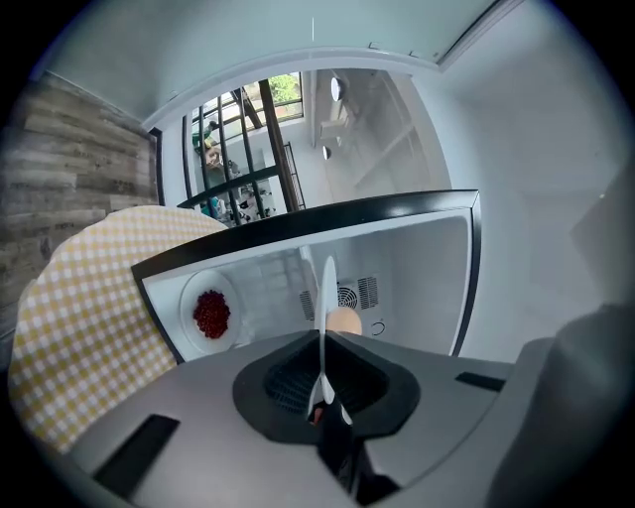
Q: Assess if the surface at (x=210, y=239) is at a larger distance from the camera than the surface at (x=395, y=281).
A: No.
Q: Tell me the distance from the viewpoint to the surface at (x=382, y=276). Report lengths in centimeters.
A: 35.7
Q: which is deeper the surface at (x=191, y=226) or the surface at (x=440, y=319)
A: surface at (x=191, y=226)
Q: I need the actual distance from the surface at (x=263, y=127) to the surface at (x=265, y=327), not the on-screen one. Report lengths in centimeters.
A: 493.1
Q: Along the viewing direction, how far away is the surface at (x=263, y=127), in centimeters?
A: 325.5
Q: Could you work out the distance between the surface at (x=382, y=276) and the surface at (x=210, y=239), in centimeters?
A: 35.7
Q: Range to the surface at (x=265, y=327), in centimeters?
A: 36.8
Q: how far between the surface at (x=191, y=226) and the surface at (x=440, y=319)
Report lengths in centimeters.
A: 55.3
